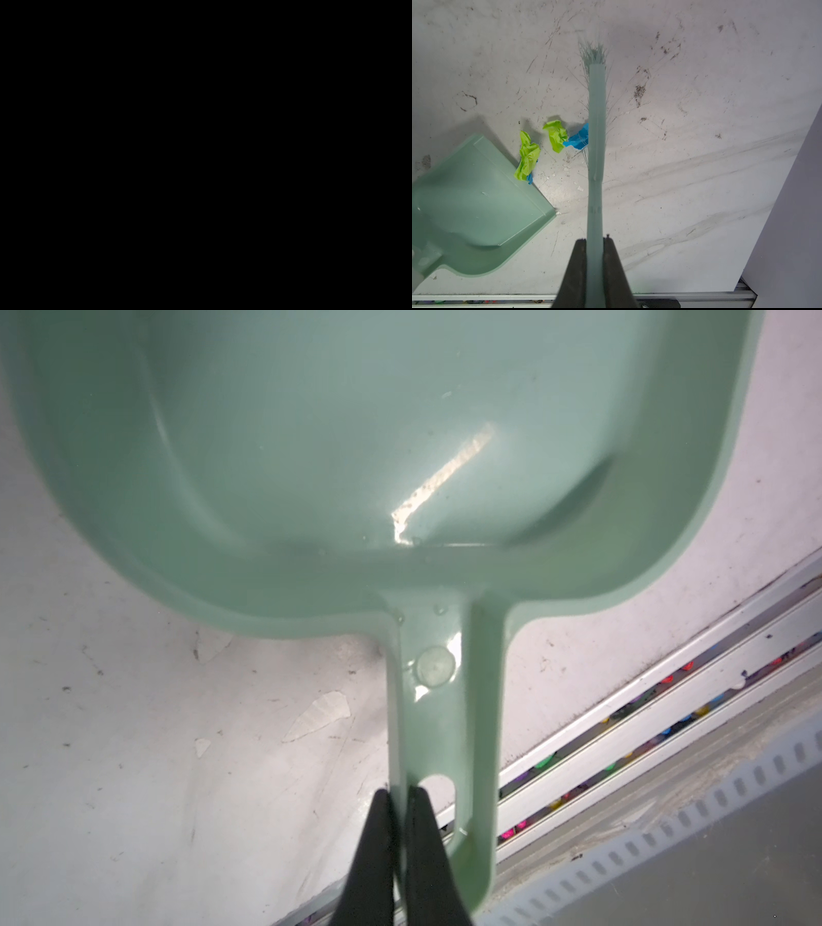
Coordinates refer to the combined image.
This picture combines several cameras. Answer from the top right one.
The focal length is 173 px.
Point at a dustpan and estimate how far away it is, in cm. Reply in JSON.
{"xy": [469, 208], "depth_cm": 22.6}
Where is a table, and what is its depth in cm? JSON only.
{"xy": [696, 133], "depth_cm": 27.2}
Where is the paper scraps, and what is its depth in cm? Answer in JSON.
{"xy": [556, 135], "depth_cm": 22.2}
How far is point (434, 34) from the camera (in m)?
0.18
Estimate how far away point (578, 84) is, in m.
0.22
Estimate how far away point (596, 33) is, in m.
0.21
